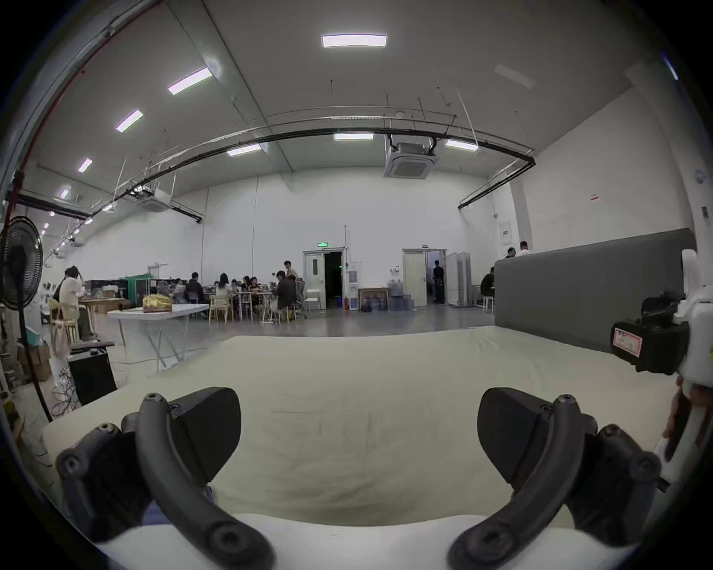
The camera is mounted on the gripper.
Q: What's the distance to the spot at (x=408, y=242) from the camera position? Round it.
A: 734 cm
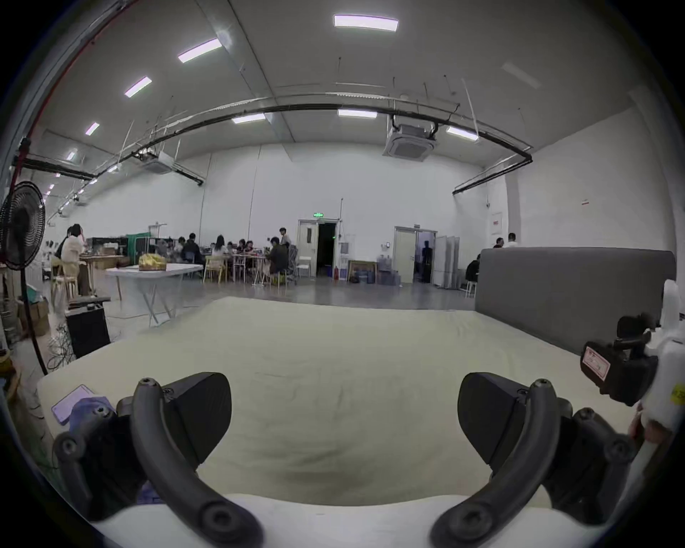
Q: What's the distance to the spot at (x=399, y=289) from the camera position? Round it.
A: 590 cm
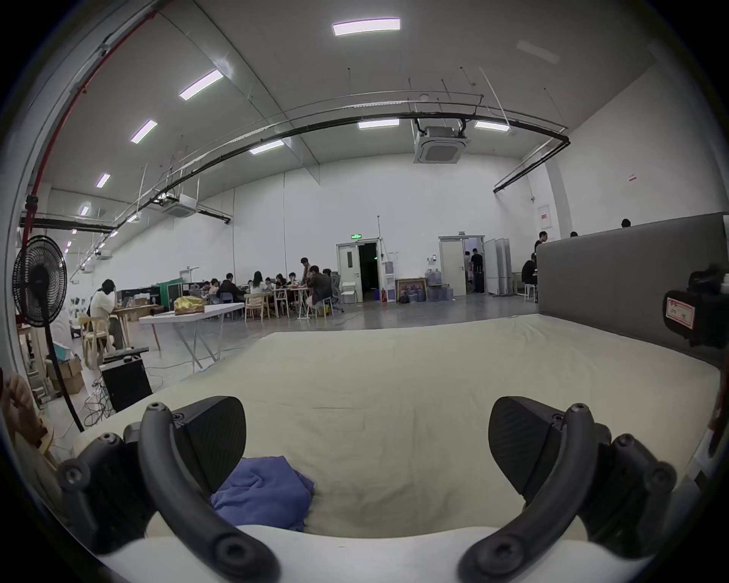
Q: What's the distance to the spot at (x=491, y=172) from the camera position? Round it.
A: 650 cm
